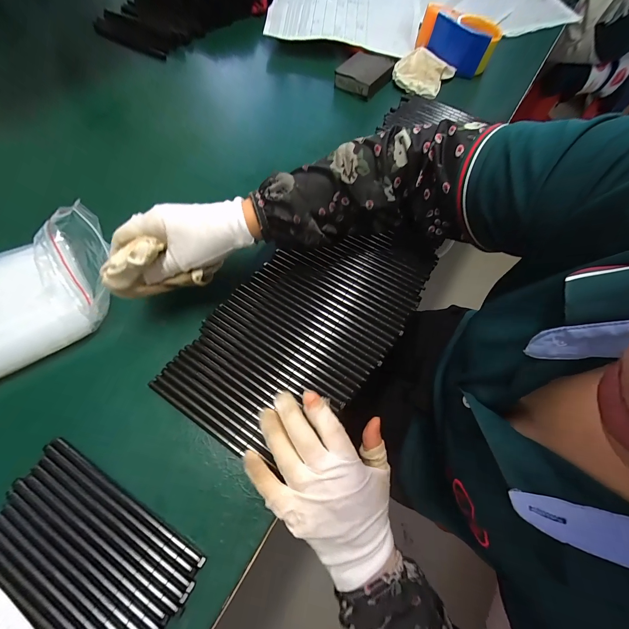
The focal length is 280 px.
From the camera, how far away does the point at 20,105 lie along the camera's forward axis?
4.225ft

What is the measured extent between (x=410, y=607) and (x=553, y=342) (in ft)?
0.73

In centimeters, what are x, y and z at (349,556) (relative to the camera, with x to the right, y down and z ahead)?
(2.8, 19.4, 22.4)

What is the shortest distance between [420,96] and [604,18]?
64.0 centimetres

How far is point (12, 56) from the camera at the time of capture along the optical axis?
1123 mm

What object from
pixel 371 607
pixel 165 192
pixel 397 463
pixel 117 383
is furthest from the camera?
pixel 165 192

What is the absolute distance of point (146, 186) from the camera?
1624 millimetres

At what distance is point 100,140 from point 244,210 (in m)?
1.74

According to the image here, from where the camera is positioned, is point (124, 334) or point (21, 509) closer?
point (21, 509)

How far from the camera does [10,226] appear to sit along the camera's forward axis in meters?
1.72

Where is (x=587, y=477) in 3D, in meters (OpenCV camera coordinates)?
(0.161, 0.096, 0.165)

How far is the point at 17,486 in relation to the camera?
0.24 meters

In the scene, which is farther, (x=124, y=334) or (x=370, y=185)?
(x=124, y=334)

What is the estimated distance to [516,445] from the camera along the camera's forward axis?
19.7 cm

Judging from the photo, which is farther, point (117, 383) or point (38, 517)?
point (117, 383)

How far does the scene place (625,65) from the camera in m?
1.10

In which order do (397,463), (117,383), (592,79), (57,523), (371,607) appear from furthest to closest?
(592,79), (397,463), (117,383), (57,523), (371,607)

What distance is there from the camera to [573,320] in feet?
0.53

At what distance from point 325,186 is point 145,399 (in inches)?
11.82

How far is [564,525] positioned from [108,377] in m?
0.40

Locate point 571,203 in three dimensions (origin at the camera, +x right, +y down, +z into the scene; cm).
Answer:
(16.1, -6.9, 17.5)

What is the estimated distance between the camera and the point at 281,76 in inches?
22.20

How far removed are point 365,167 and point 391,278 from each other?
0.13 metres
